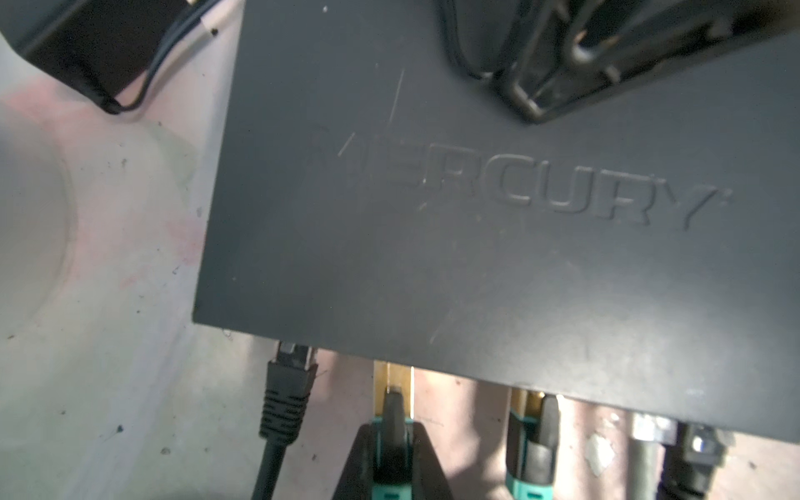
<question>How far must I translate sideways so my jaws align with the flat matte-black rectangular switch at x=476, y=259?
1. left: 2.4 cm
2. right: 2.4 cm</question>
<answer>2.</answer>
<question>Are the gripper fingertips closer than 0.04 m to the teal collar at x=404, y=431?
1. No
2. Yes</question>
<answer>2.</answer>
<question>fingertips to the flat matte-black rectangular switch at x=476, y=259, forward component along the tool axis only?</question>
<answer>0.7 cm.</answer>
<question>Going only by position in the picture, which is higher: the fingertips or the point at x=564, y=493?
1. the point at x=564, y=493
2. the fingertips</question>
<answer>2.</answer>
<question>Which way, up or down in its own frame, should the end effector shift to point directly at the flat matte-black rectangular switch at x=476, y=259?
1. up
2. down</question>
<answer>1.</answer>
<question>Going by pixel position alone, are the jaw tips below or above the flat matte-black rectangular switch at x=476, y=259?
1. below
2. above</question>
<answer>1.</answer>
